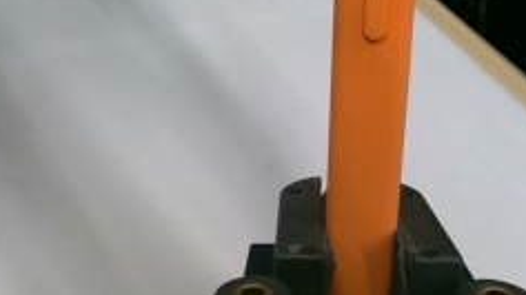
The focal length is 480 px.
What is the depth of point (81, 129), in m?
0.210
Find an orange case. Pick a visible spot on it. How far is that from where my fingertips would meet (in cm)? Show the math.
Where the fingertips would meet: at (337, 209), depth ≈ 11.2 cm
Orange case: at (367, 127), depth ≈ 7.6 cm
Ahead = object depth - fingertip depth = 7.6 - 11.2 = -3.6 cm
Right of the fingertips ≈ 0.2 cm
Down from the fingertips ≈ -1.5 cm
Straight-line distance = √(ahead² + right² + down²) = √((-3.6)² + 0.2² + (-1.5)²) = 3.9 cm
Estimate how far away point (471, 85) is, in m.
0.366
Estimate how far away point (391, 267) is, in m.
0.082
